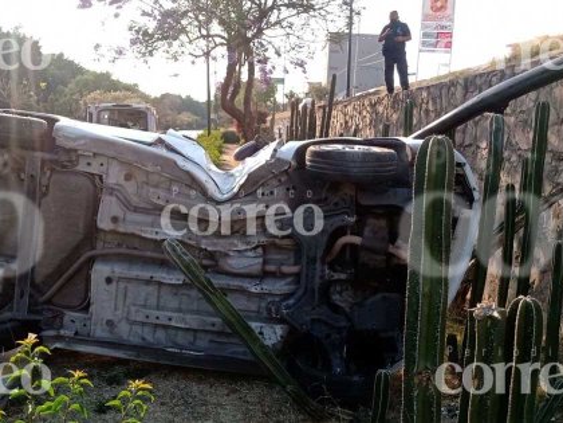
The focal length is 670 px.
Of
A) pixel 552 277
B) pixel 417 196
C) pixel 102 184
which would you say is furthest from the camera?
pixel 102 184

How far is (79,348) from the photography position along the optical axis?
417 centimetres

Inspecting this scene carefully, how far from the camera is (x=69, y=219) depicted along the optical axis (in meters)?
4.23

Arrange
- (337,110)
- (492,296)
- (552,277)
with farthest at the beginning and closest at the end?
(337,110) > (492,296) > (552,277)

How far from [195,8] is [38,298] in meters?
16.2

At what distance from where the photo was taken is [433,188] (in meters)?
2.13

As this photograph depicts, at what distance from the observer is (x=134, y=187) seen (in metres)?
4.23

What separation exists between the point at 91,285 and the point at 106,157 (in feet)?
2.67

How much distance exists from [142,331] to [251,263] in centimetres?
81

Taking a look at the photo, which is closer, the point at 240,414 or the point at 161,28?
the point at 240,414

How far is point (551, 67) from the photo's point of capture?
4.34 meters

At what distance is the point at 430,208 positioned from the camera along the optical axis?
6.90ft

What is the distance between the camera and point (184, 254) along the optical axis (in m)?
3.37

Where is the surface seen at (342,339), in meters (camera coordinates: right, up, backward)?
(0.37, -0.78, -4.13)

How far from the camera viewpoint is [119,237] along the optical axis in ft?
14.0

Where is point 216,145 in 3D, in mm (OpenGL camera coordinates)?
(-2250, 2272, -23110)

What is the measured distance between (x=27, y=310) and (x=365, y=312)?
2.13 m

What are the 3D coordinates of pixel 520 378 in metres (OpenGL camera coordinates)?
(0.79, -0.55, -2.28)

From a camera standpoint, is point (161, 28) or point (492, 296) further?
point (161, 28)

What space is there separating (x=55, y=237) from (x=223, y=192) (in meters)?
1.11

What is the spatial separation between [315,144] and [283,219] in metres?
0.51

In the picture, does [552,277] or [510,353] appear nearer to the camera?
[510,353]

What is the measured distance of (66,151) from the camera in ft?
13.8
